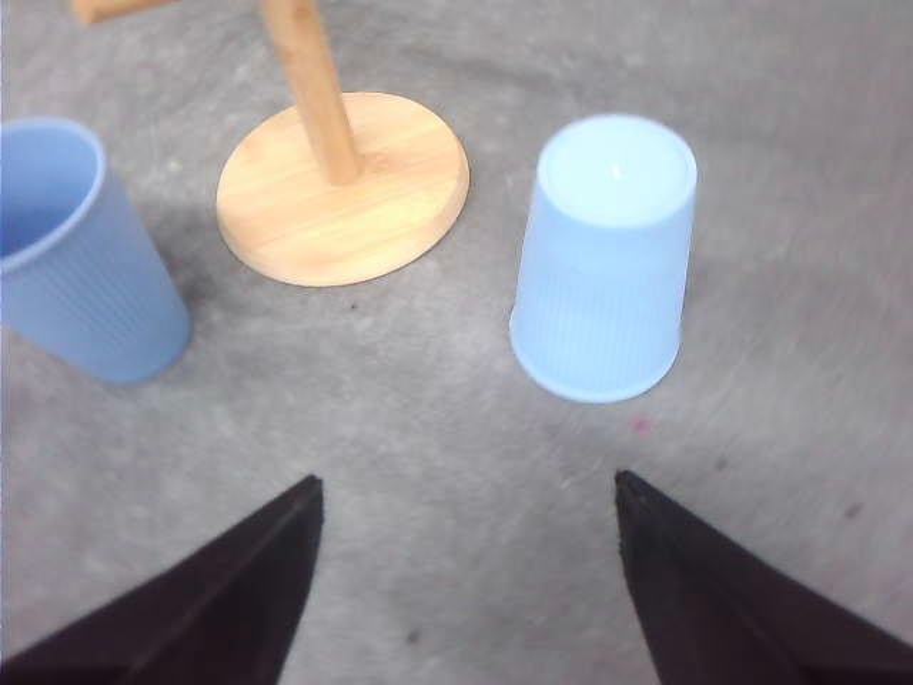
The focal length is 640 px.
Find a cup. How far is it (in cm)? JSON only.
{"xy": [604, 263], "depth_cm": 23.6}
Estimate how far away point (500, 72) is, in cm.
44.0
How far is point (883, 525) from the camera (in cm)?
26.4
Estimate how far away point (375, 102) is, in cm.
41.1
